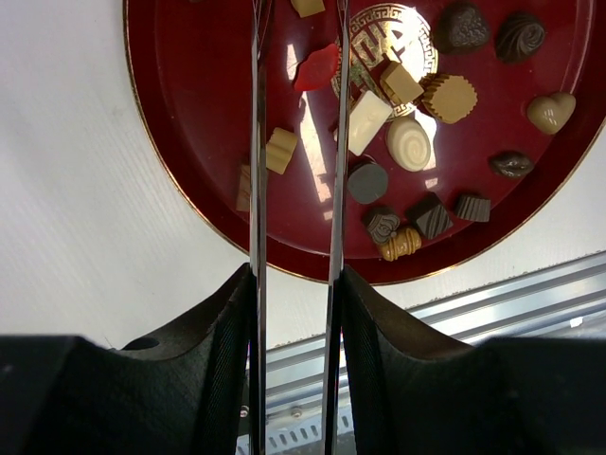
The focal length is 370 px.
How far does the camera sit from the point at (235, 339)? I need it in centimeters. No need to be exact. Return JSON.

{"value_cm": 10}

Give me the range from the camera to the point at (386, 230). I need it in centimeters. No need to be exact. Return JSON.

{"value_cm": 27}

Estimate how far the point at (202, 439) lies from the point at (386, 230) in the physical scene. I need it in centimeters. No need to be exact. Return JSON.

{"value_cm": 22}

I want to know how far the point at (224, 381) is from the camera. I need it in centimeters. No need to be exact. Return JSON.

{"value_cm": 8}

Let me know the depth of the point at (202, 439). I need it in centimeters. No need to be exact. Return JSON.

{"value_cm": 7}

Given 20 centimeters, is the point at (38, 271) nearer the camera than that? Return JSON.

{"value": false}

